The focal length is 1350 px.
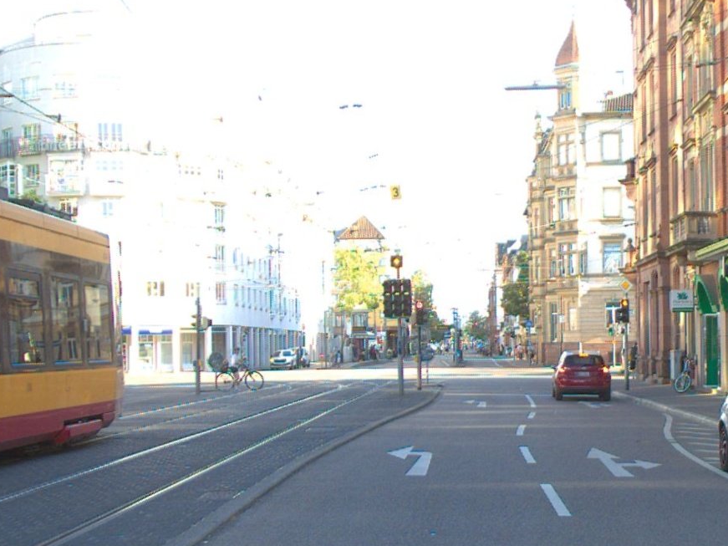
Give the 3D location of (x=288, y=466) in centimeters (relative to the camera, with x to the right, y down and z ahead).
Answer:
(-91, 225, 1666)

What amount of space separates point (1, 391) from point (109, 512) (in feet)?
16.5

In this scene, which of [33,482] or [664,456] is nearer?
[33,482]

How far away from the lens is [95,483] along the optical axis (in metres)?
15.1

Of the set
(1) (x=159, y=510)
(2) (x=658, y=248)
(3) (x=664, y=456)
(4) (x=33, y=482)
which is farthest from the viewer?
(2) (x=658, y=248)

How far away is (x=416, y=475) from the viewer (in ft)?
53.0

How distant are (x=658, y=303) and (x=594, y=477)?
126ft

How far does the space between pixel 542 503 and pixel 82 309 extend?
1023 cm

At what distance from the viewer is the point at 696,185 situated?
44390 millimetres

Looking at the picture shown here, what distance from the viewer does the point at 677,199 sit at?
49447mm

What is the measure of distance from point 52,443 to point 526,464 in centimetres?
743

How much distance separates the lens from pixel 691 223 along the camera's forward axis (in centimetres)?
4022

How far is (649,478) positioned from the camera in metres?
15.6

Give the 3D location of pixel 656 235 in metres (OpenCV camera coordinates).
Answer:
(11.34, -1.43, 51.80)

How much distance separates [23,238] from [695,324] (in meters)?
31.6

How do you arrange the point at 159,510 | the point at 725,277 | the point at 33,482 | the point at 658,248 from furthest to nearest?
the point at 658,248 > the point at 725,277 > the point at 33,482 > the point at 159,510

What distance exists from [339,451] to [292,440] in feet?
6.92

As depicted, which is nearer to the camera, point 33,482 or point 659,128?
point 33,482

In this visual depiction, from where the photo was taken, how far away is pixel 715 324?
43102mm

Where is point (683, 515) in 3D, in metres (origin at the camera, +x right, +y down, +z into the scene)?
(2.93, 2.13, 12.12)

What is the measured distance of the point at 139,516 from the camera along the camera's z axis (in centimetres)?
1198

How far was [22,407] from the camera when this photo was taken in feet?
58.8

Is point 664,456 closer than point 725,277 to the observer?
Yes
